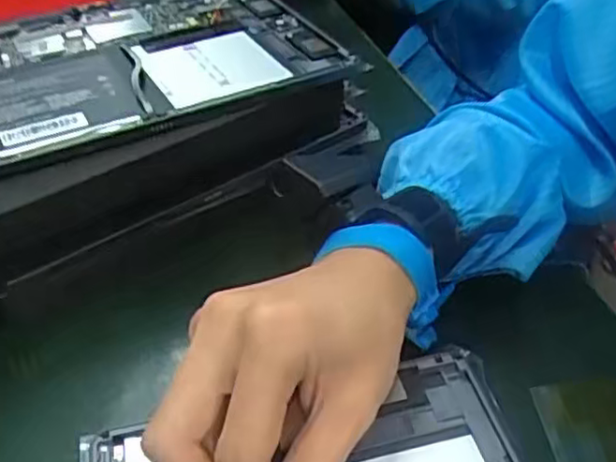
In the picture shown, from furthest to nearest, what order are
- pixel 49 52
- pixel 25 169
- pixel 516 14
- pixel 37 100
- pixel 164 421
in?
pixel 516 14
pixel 49 52
pixel 37 100
pixel 25 169
pixel 164 421

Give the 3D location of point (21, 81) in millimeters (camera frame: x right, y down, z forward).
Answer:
(-169, -88, 400)

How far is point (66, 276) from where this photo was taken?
0.362 meters

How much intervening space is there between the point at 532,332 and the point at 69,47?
34.1 cm

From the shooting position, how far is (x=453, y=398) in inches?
11.20

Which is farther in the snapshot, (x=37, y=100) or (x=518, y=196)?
(x=37, y=100)

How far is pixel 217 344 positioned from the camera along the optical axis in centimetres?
22.8

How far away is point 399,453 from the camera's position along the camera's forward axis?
0.263 m

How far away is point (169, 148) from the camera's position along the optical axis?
0.356 metres

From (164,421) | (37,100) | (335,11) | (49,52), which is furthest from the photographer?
(335,11)

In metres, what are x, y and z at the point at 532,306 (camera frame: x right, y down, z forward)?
(0.125, 0.042, 0.362)

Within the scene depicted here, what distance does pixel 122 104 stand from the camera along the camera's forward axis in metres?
0.375

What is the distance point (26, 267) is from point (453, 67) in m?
0.581

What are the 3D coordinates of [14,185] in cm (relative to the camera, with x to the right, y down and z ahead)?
(-14.3, -2.2, 32.8)

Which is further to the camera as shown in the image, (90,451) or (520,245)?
(520,245)

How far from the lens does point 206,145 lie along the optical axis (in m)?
0.372

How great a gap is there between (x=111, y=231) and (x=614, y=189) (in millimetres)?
283

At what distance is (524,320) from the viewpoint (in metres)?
0.361

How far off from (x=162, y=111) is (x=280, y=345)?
196 millimetres

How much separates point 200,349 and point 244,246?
0.585 feet

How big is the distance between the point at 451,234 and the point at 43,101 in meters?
0.238

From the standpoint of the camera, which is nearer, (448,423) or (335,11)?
(448,423)

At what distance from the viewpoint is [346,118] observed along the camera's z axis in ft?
1.564
